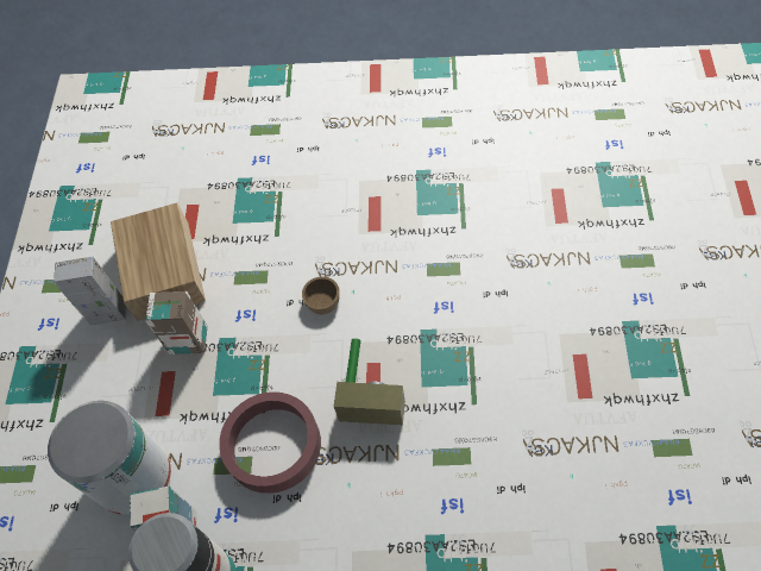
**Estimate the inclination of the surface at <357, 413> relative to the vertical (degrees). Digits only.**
1

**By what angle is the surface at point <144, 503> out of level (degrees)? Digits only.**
0

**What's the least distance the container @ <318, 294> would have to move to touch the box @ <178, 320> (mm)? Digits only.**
105

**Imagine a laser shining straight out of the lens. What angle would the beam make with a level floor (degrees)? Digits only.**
59

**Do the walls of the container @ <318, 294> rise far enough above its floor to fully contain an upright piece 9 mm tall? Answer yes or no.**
Yes

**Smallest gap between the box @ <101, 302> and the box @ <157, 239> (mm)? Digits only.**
9

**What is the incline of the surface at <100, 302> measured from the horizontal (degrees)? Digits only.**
90

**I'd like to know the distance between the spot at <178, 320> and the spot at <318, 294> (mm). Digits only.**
154

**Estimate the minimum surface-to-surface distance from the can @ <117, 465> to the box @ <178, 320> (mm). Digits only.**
95

